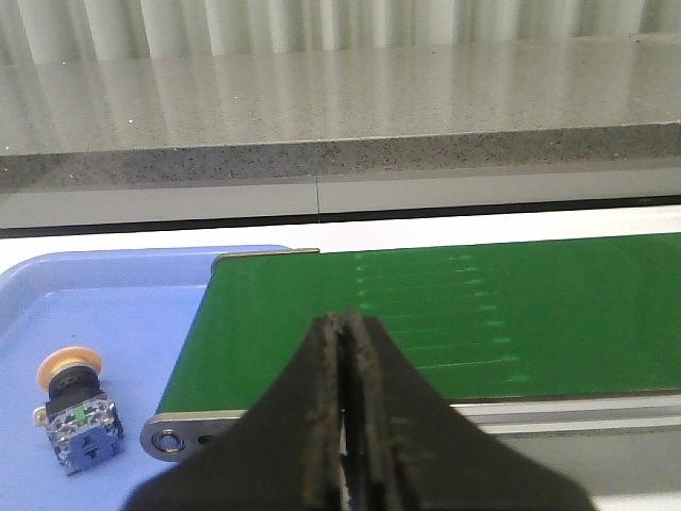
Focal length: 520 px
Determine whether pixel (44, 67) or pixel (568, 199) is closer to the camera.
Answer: pixel (568, 199)
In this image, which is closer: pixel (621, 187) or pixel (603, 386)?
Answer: pixel (603, 386)
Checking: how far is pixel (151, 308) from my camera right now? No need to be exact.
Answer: approx. 17 in
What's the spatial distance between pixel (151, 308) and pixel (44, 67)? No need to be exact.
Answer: approx. 30 in
